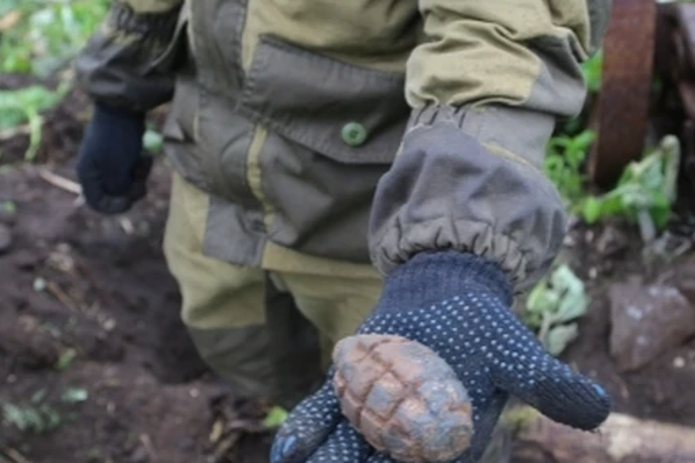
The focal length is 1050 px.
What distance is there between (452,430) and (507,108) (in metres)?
0.41

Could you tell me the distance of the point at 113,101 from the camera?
2117 mm

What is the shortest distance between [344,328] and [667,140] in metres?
1.36

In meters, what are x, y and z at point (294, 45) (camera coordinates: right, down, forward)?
(-0.08, -0.28, 1.57)

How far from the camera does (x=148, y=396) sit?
9.06 ft

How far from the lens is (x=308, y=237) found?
69.4 inches

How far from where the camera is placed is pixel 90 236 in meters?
3.35

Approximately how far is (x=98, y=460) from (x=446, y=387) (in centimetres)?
173

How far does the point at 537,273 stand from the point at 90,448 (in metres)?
1.68

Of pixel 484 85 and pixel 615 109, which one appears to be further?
pixel 615 109

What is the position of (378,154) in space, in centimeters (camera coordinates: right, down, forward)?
(5, -12, 165)

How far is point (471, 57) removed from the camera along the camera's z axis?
128 centimetres

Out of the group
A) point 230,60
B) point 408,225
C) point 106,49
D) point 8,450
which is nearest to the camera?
point 408,225

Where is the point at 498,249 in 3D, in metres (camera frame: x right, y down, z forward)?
(0.18, 0.02, 1.21)

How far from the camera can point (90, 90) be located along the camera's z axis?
2117 millimetres

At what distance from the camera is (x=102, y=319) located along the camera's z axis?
121 inches

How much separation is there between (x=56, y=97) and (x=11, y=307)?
4.38 feet

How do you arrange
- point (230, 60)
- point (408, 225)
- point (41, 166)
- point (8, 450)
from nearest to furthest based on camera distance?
point (408, 225) → point (230, 60) → point (8, 450) → point (41, 166)

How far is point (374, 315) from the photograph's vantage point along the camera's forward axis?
1217mm

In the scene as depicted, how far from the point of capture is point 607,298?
2.69 metres

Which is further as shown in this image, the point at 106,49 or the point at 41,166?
the point at 41,166

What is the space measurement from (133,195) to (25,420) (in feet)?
2.18

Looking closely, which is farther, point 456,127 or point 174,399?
point 174,399
